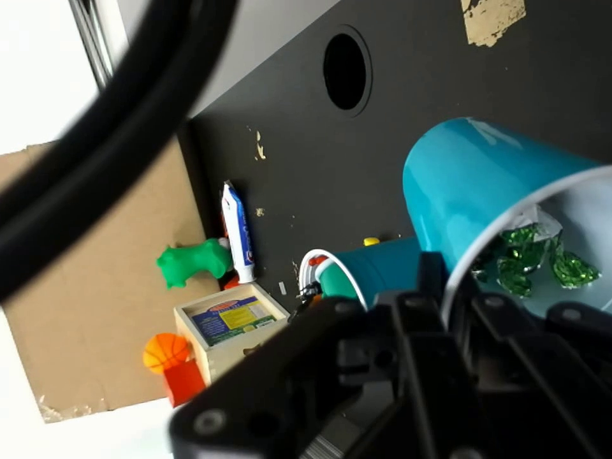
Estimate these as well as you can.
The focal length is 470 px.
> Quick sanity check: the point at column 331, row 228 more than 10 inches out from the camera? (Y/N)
Y
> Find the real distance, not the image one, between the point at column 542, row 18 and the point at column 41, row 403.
about 36.1 inches
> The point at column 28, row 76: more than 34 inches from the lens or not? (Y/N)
Y
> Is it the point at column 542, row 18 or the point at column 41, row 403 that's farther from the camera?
the point at column 41, row 403
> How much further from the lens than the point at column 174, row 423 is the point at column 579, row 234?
about 3.9 inches
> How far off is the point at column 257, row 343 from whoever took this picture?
about 27.9 inches
